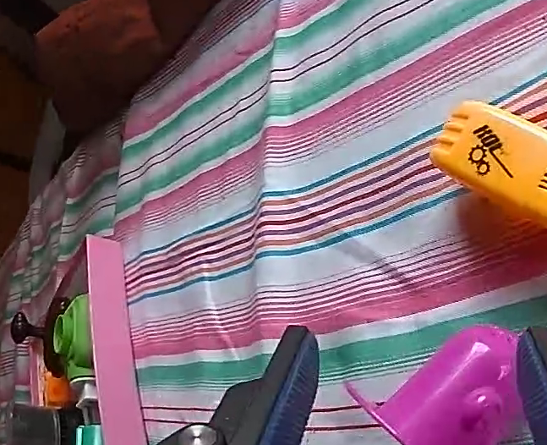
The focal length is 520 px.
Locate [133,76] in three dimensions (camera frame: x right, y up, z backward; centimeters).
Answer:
(-12.9, 12.4, -43.6)

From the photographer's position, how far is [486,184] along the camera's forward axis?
0.459 feet

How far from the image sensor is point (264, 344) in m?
0.229

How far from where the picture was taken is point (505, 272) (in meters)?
0.157

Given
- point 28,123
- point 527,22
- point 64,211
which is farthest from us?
point 28,123

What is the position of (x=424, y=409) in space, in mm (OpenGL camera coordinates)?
(40, -52, -133)

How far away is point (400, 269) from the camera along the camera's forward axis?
0.190 m

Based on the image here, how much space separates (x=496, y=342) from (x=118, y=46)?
1.266 feet

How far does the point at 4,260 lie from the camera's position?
0.934 metres

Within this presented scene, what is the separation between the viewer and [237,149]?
0.995 feet

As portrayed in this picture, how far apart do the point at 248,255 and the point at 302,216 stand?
4.1 cm

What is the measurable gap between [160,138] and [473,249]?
0.282 metres

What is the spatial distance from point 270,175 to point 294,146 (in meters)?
0.019

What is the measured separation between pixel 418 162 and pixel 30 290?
609mm

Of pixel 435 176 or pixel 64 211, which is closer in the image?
pixel 435 176

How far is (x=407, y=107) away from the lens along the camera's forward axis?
0.211 meters

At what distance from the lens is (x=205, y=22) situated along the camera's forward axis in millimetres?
396

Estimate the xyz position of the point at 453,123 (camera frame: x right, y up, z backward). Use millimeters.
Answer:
(57, 32, -156)

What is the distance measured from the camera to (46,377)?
1.383 feet

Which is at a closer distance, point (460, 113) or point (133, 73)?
point (460, 113)

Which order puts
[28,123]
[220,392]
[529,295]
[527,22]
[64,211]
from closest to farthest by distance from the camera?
[529,295] < [527,22] < [220,392] < [64,211] < [28,123]

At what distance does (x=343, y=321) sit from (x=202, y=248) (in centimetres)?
12.1

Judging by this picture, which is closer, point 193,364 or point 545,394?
point 545,394
